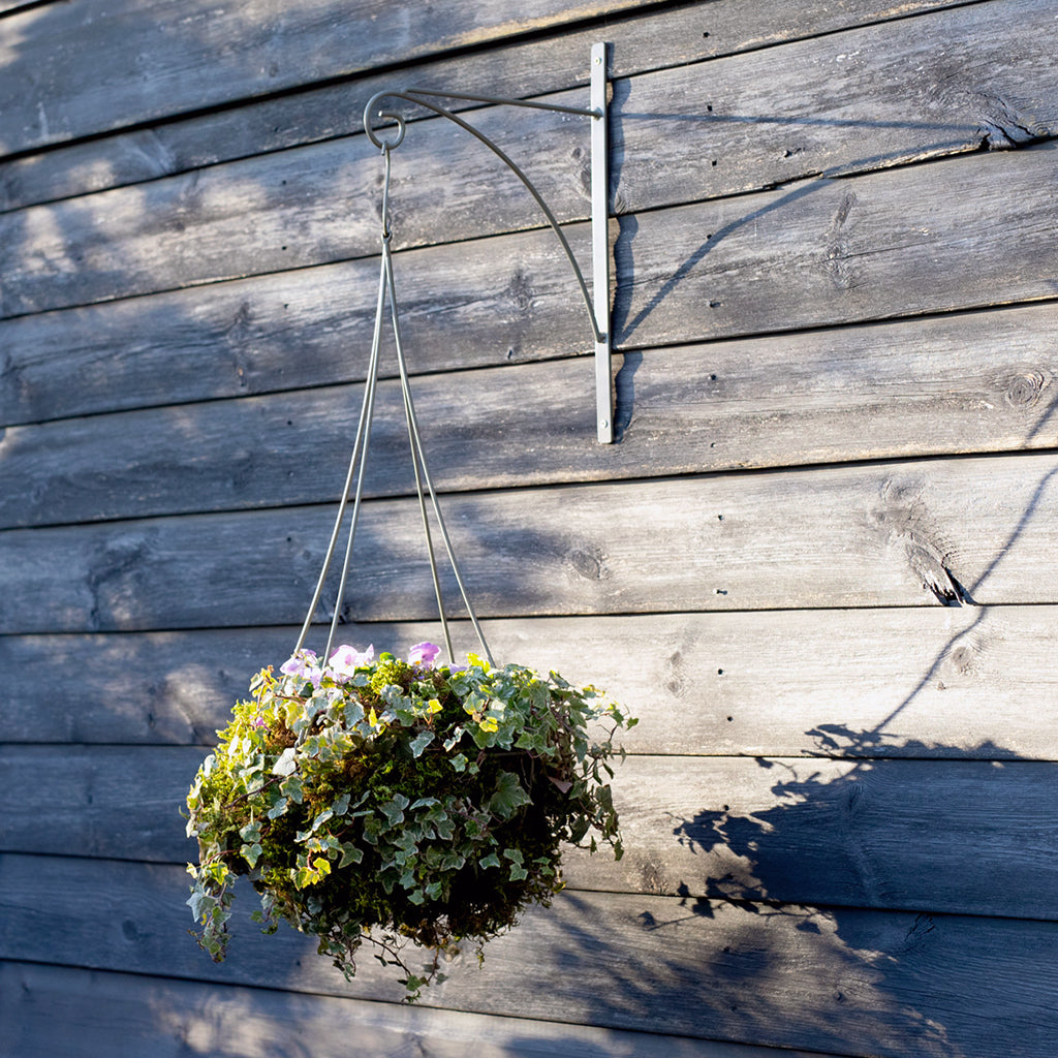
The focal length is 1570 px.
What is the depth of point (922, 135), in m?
1.247
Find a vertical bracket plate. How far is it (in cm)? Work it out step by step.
Pixel: (602, 244)
Edge pixels: (599, 43), (605, 443)
Apparent span = √((605 - 599)² + (443 - 43)²) = 400 px
Physical span ≈ 34.0 cm
Distance from the camera = focal length · physical span / apparent span = 1570 · 34.0 / 400 = 133.4 cm
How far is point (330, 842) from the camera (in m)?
1.080
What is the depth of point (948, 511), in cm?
123.3
